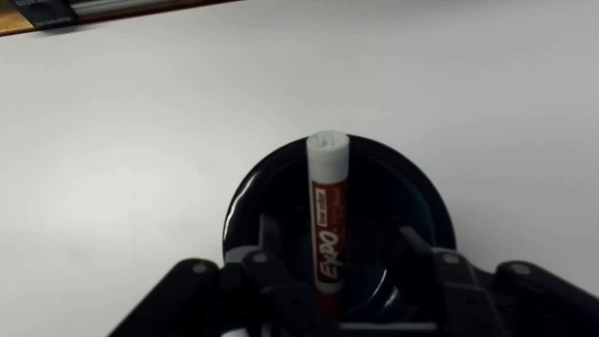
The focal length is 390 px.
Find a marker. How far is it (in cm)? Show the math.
Position in the image: (328, 215)
Opposite edges: (311, 223), (346, 223)
Apparent size = 346 − 311 = 35 px
Physical size ≈ 1.7 cm
Depth = focal length × physical size ÷ apparent size = 390 × 1.7 ÷ 35 = 18.9 cm
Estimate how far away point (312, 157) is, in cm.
16.7
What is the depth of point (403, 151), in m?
0.27
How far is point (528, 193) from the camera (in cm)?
25.6
